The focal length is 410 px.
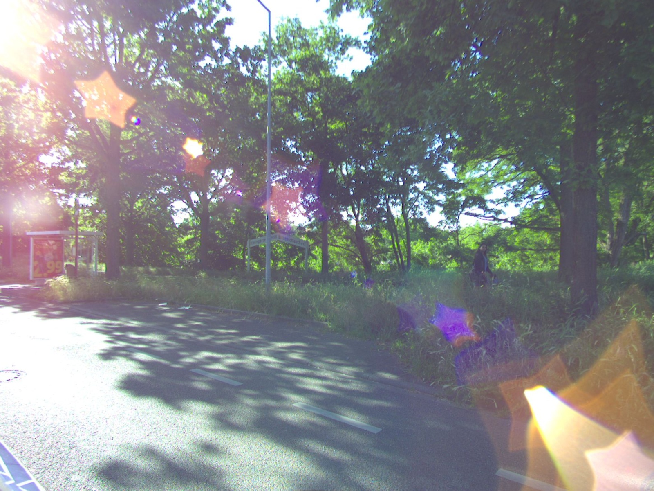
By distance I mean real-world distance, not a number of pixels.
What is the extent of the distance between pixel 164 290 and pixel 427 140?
11026 millimetres

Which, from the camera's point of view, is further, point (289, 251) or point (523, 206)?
point (289, 251)

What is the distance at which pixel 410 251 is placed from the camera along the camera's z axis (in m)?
23.0

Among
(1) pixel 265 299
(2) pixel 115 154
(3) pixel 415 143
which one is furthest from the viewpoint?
(2) pixel 115 154

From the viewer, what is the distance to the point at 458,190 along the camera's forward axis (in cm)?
2550

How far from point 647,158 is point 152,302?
1242cm

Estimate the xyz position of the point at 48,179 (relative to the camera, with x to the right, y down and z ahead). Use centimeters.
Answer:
(-1654, -379, 2380)

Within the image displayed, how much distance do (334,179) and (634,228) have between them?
29626 mm

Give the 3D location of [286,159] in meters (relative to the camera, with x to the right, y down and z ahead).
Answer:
(-1.91, -3.93, 19.23)

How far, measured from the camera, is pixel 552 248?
24.4 m

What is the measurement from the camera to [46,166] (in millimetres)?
24917

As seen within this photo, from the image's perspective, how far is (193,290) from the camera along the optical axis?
13.0 metres

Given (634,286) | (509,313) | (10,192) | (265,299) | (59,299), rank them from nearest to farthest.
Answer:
(509,313), (634,286), (265,299), (59,299), (10,192)

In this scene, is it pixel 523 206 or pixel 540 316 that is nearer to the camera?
pixel 540 316

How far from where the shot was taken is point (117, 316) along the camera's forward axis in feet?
32.8

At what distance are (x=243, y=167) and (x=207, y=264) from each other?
50.4 ft

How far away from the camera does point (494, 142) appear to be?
8193mm

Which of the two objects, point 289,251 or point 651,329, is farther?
point 289,251

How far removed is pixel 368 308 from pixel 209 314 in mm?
4543

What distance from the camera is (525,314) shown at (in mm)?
5734

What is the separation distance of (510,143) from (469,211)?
42.4ft

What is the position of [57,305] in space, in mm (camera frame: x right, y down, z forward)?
(-8190, 1781, 12156)

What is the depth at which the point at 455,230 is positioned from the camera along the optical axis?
2587 centimetres
